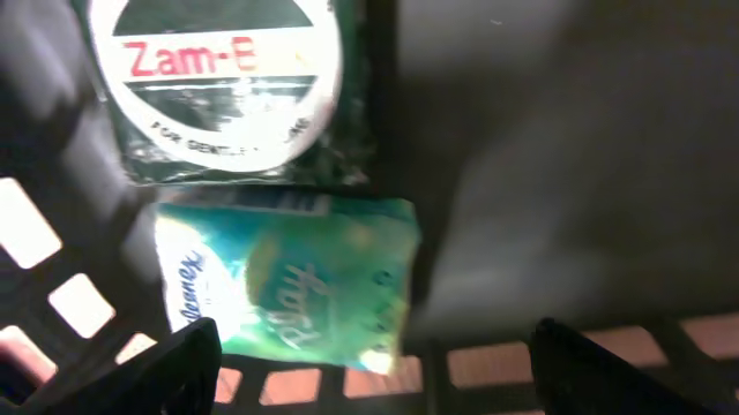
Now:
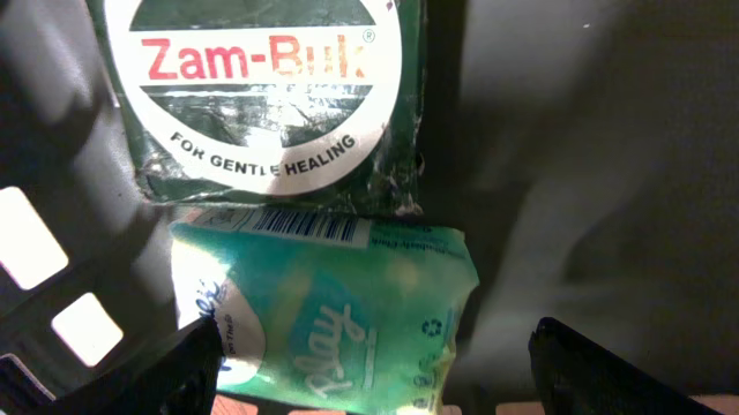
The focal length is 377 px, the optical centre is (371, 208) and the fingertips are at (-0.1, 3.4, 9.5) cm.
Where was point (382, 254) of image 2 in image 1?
[339, 220]
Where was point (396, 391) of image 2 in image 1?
[358, 339]
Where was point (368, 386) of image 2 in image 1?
[334, 336]
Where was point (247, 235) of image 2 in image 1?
[223, 210]
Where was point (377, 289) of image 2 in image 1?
[335, 249]
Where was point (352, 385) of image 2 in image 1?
[320, 336]
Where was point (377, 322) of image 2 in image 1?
[337, 277]
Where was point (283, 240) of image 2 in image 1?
[255, 213]
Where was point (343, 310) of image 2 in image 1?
[306, 268]
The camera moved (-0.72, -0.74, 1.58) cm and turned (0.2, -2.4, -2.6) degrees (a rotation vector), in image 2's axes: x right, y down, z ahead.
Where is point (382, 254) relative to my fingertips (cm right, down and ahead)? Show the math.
Match in image 1: (339, 220)
Lens distortion: small
Corrected for the turn = (339, 220) rotated by (-0.2, 2.4, 2.6) degrees = (354, 220)
Parallax in y = 220 - 254 = -34 px
Pixels from centre = 220 - 208 = 12 px
Depth = (focal length * move down - pixels from centre * move ahead) / parallax = (377 * (-0.74) - 12 * 1.58) / (-34) = (-278.98 - 18.96) / (-34) = -297.94 / (-34) = 8.8 cm
Right of the camera = (x - centre x) * depth / focal length = (382 - 371) * 8.8 / 377 = 0.3 cm
Down from the camera = (y - centre y) * depth / focal length = (254 - 208) * 8.8 / 377 = 1.1 cm
Offset = (right, down, depth) - fingertips = (0.3, 1.1, 8.8) - (-0.1, 3.4, 9.5) = (0.4, -2.3, -0.7) cm
Between the fingers? no
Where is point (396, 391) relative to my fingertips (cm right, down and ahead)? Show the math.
Match in image 1: (358, 339)
Lens distortion: small
Corrected for the turn = (358, 339) rotated by (-0.2, 2.4, 2.6) degrees = (368, 340)
Parallax in y = 340 - 391 = -51 px
Pixels from centre = 340 - 208 = 132 px
Depth = (focal length * move down - pixels from centre * move ahead) / parallax = (377 * (-0.74) - 132 * 1.58) / (-51) = (-278.98 - 208.56) / (-51) = -487.54 / (-51) = 9.6 cm
Right of the camera = (x - centre x) * depth / focal length = (396 - 371) * 9.6 / 377 = 0.6 cm
Down from the camera = (y - centre y) * depth / focal length = (391 - 208) * 9.6 / 377 = 4.7 cm
Offset = (right, down, depth) - fingertips = (0.6, 4.7, 9.6) - (-0.1, 3.4, 9.5) = (0.7, 1.3, 0.1) cm
Between the fingers? maybe
